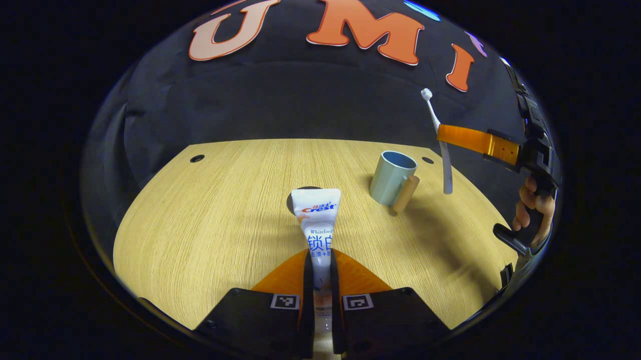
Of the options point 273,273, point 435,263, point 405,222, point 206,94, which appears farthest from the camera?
point 206,94

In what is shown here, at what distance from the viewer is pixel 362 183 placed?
400 millimetres

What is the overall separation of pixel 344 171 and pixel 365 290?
385mm

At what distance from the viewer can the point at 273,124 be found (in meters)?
0.55

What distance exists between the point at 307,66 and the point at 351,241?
0.58 meters

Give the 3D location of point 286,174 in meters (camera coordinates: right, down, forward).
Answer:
(-0.087, -0.028, 0.402)

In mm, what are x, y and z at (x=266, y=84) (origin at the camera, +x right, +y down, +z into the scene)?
(-186, -386, 425)

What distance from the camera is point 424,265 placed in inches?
8.40

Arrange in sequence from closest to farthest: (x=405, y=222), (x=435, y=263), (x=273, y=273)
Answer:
(x=273, y=273)
(x=435, y=263)
(x=405, y=222)

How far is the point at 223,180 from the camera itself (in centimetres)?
35.5

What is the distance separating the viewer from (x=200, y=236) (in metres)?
0.22

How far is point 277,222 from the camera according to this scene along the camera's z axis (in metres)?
0.27

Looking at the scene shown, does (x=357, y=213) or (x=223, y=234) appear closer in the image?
(x=223, y=234)

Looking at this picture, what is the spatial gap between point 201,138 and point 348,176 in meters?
0.62

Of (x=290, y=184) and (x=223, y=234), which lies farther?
(x=290, y=184)

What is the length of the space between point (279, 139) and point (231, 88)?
0.996 feet

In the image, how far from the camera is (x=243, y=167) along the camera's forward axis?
1.350ft

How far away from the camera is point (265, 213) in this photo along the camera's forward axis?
28.7cm

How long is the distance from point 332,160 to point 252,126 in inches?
13.48

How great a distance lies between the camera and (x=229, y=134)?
1.758 ft

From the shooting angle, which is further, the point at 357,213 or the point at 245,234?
the point at 357,213

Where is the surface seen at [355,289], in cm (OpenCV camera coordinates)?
(2.2, 7.4, 7.7)

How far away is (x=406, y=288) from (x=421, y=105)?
79.6 cm
